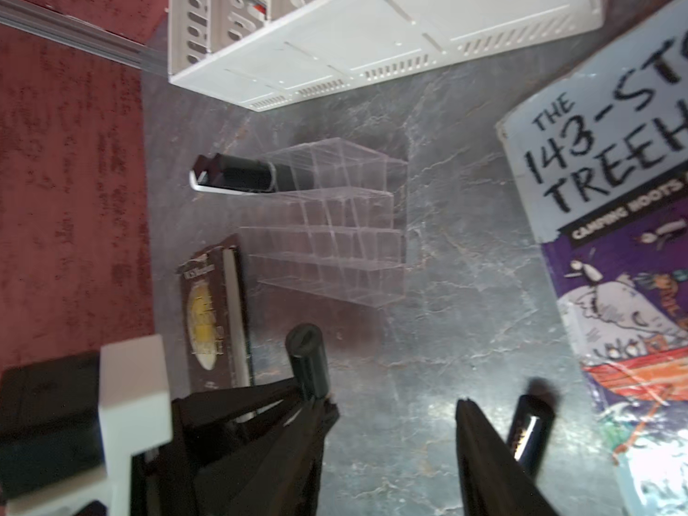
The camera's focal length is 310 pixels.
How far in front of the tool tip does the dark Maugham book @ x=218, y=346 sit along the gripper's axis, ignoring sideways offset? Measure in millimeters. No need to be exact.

229

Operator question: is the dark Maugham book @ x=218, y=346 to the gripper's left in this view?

Yes.

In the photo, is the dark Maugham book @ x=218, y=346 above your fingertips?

Yes.

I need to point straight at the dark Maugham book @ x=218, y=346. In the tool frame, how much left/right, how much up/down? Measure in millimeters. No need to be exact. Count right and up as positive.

(-208, -193)

